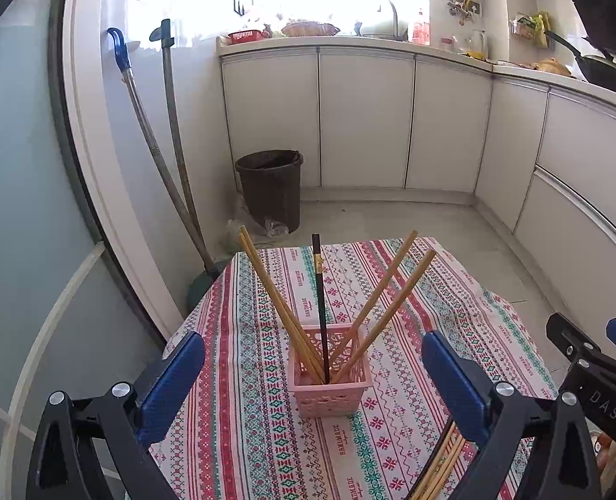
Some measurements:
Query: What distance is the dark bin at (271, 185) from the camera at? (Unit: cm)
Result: 90.7 centimetres
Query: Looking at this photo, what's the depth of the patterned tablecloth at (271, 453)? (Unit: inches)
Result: 9.4 inches
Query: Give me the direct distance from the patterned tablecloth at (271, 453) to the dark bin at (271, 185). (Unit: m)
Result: 0.815 metres
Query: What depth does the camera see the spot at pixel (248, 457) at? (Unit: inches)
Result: 9.1 inches
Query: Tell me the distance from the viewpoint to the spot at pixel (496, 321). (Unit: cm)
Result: 36.4 centimetres
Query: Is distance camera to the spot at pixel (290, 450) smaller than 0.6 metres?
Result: yes
